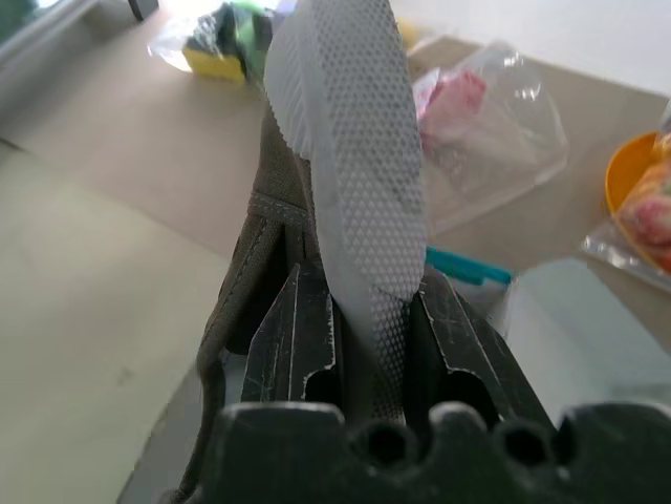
> From the camera, how far is pixel x=448, y=185, in m? Tell me briefly.
About 0.340 m from the camera.
> Which is the more distant of pixel x=230, y=87 and pixel x=314, y=33? Answer in a sentence.
I think pixel x=230, y=87.
> Say whether pixel x=384, y=110 is located less than 0.15 m from the camera that shot this. Answer yes or no.
yes
> pixel x=466, y=221 or pixel x=433, y=306 nearer to camera
Answer in a sentence.
It looks like pixel x=433, y=306 is nearer.
> Checking: how far is pixel x=429, y=142 from my camera right now, in m? Tell me briefly.
Looks like 0.335 m.
